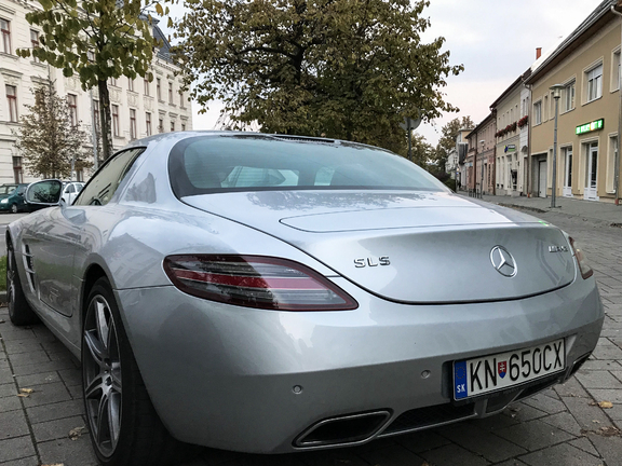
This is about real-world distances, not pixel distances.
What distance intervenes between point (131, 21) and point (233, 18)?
13.4m

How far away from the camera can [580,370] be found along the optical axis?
3.22 metres

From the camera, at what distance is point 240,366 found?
1602mm

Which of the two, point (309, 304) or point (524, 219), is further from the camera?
point (524, 219)

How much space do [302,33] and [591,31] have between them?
12.2 meters

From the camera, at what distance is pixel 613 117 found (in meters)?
20.7

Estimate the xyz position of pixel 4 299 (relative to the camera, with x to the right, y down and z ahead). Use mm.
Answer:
(-2882, 625, 5337)

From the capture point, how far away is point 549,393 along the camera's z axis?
114 inches

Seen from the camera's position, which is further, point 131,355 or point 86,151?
point 86,151

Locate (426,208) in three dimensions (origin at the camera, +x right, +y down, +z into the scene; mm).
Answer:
(433, -91, 2110)

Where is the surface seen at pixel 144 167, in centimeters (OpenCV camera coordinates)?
(-78, -30, 263)

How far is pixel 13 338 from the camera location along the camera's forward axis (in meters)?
4.05

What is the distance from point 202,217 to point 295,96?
17007 mm

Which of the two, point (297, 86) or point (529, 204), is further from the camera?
point (529, 204)

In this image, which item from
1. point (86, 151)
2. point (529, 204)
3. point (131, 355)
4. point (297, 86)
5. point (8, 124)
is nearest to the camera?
point (131, 355)

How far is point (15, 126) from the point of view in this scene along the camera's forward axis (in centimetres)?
3154

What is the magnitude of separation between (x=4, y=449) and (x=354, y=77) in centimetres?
1805

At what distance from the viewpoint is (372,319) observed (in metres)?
1.63

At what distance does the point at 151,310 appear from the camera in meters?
1.83

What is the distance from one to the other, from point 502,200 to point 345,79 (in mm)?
17712

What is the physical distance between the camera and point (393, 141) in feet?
76.5

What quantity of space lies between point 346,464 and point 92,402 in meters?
1.07

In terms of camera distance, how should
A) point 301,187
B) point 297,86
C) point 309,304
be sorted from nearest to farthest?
1. point 309,304
2. point 301,187
3. point 297,86
